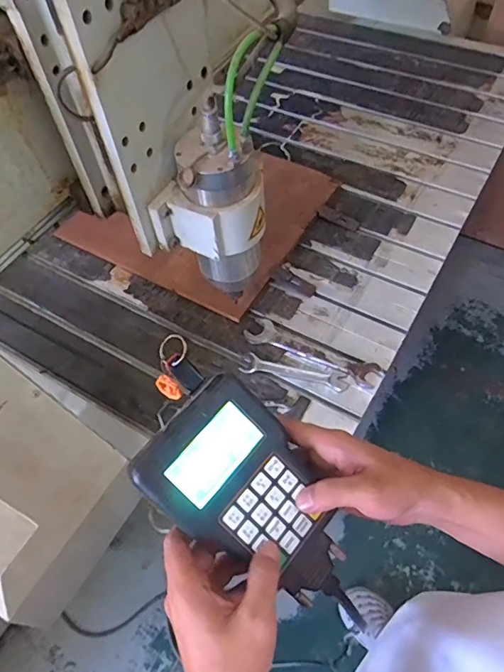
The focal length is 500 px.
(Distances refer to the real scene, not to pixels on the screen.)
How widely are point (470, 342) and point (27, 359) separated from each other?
1.43 meters

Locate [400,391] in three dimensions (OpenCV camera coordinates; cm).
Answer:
(49.3, 18.6, 165.6)

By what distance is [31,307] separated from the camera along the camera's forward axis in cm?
101.3

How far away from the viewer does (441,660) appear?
364mm

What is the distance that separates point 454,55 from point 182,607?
156.5 centimetres

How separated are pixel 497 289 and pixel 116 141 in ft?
5.45

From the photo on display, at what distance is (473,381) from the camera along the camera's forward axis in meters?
1.67

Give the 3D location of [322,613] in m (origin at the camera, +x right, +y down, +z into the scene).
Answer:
(0.186, 0.732, 1.312)

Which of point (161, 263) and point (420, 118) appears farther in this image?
point (420, 118)

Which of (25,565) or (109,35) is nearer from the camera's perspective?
(109,35)

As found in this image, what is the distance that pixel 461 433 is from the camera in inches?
62.05

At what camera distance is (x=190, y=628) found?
1.078ft

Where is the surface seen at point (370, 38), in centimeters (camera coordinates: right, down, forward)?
(36.0, -90.6, 151.5)

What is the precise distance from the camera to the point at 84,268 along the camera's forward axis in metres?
1.06

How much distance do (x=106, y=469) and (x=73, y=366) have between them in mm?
245

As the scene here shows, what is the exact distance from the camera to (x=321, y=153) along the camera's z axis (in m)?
1.22

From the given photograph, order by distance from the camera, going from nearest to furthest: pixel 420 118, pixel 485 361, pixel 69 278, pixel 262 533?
pixel 262 533, pixel 69 278, pixel 420 118, pixel 485 361

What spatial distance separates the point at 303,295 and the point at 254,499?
0.65m

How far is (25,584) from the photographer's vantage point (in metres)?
0.68

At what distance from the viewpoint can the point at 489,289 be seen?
1.84 meters

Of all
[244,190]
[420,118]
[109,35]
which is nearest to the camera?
[109,35]

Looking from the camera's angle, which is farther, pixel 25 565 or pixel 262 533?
pixel 25 565

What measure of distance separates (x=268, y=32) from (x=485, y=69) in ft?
3.51
